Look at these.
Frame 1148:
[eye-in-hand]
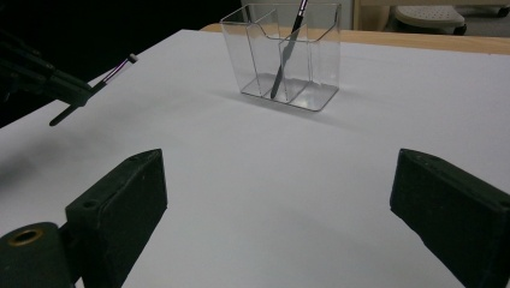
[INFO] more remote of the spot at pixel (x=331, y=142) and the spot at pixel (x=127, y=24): The spot at pixel (x=127, y=24).
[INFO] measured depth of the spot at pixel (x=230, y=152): 285 millimetres.
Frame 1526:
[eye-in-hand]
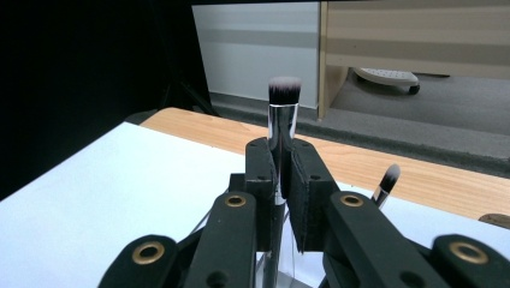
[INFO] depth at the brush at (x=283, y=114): 94 millimetres.
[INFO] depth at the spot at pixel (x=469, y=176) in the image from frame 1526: 310 millimetres.
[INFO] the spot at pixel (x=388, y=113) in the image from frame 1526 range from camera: 1447 millimetres.
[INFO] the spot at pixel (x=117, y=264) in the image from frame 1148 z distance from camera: 66 millimetres.
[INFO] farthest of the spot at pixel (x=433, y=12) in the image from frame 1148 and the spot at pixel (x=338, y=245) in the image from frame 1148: The spot at pixel (x=433, y=12) in the image from frame 1148.
